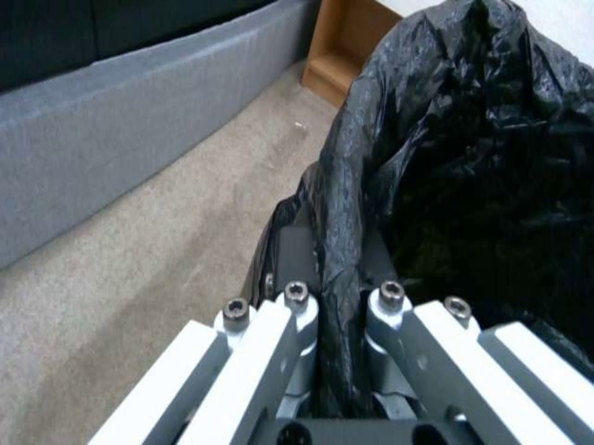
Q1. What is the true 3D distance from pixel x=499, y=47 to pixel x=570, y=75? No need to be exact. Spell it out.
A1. thirty-eight millimetres

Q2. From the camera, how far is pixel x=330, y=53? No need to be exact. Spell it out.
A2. one thousand one hundred five millimetres

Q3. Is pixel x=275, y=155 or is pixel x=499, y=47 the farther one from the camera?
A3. pixel x=275, y=155

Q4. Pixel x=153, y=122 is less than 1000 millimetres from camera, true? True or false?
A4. true

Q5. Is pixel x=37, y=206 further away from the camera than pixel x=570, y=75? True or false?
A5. true

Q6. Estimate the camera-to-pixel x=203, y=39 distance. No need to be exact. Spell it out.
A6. five hundred ninety-seven millimetres

